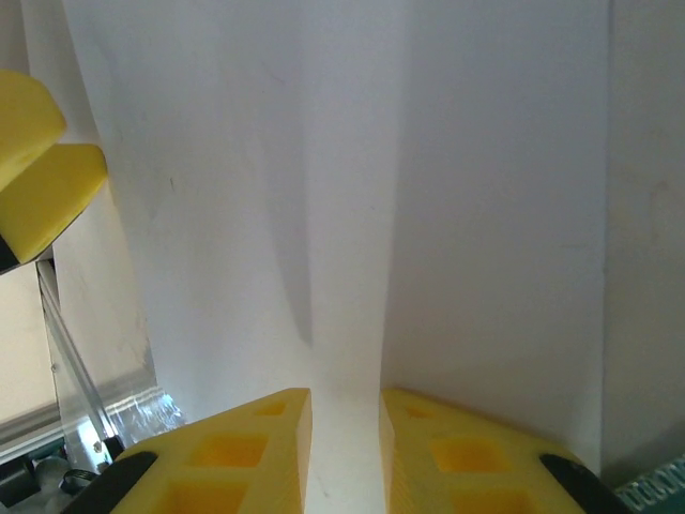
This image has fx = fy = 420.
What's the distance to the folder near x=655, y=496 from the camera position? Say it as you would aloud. six centimetres
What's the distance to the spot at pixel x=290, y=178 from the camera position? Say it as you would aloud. ten centimetres
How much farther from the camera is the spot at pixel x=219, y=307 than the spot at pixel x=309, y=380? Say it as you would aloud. three centimetres
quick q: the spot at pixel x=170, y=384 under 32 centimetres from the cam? yes
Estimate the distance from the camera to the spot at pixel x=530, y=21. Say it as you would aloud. six centimetres
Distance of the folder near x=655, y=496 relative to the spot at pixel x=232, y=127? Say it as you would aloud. eleven centimetres
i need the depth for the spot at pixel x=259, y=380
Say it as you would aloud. fourteen centimetres
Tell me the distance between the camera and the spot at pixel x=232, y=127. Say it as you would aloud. eleven centimetres
